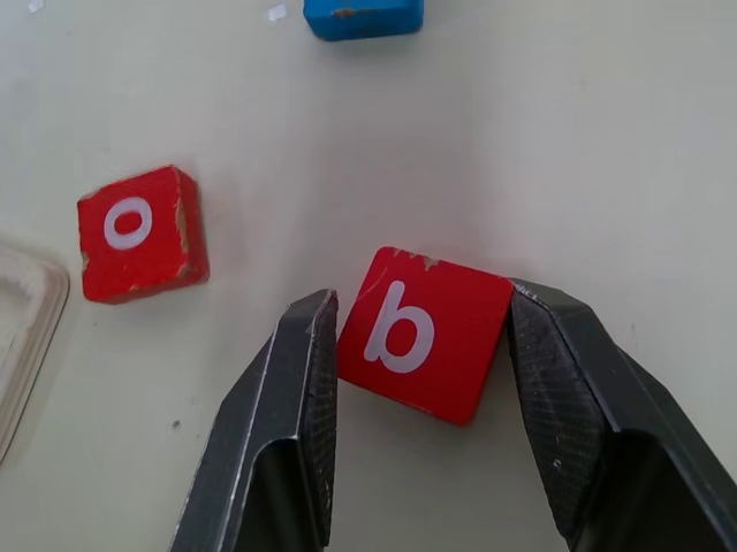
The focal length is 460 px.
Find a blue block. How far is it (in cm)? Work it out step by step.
Position in the image: (336, 20)
Opposite edges: (308, 20), (422, 20)
Apparent span = 422 - 308 = 114 px
Real span ≈ 2.9 cm
Depth = focal length * real span / apparent span = 460 * 2.9 / 114 = 11.7 cm
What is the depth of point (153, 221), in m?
0.11
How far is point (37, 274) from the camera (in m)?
0.12
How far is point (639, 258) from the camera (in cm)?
9.8
